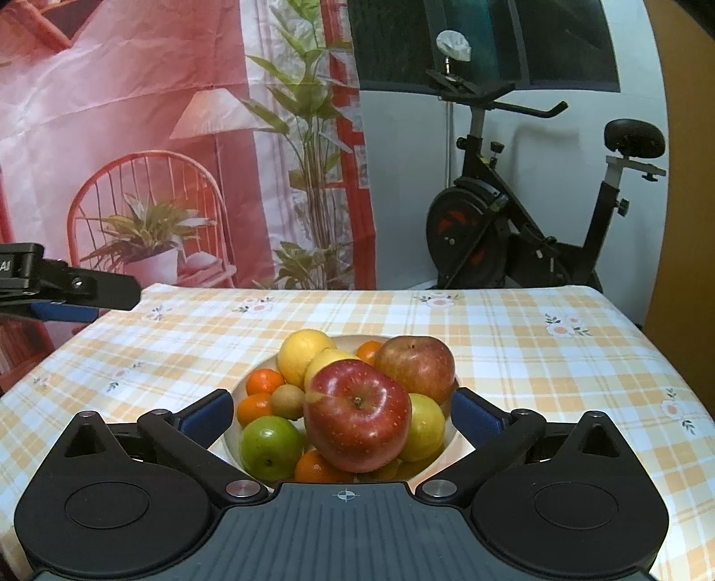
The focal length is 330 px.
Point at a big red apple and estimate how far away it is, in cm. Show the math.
Location: (358, 414)
Opposite edges: (308, 382), (401, 450)
Span in pixels = √((401 − 308)² + (450 − 382)²) = 115 px
Real span ≈ 6.4 cm
Distance = focal length × real span / span in pixels = 330 × 6.4 / 115 = 18.4 cm
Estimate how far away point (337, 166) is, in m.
0.94
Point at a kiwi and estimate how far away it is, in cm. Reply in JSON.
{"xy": [287, 400], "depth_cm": 23.0}
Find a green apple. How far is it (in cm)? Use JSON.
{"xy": [269, 447], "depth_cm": 19.7}
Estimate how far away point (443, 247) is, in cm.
142.9
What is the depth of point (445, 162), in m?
1.49
